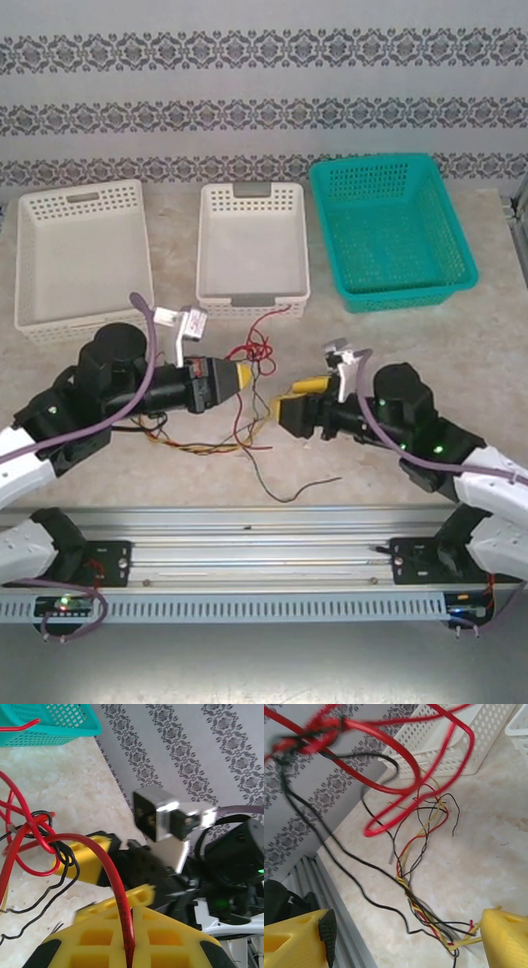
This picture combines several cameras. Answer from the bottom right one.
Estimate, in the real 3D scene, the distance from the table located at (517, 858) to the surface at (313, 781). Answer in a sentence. That's roughly 0.601 m.
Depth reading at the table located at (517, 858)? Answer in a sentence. The camera is 0.257 m from the table located at (517, 858).
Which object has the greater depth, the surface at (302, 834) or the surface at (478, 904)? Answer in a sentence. The surface at (302, 834) is more distant.
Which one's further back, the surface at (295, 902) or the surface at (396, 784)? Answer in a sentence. That would be the surface at (396, 784).
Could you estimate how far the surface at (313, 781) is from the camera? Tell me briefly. Roughly 0.664 m from the viewpoint.
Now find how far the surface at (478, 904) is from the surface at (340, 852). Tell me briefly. About 0.396 m, straight-line.
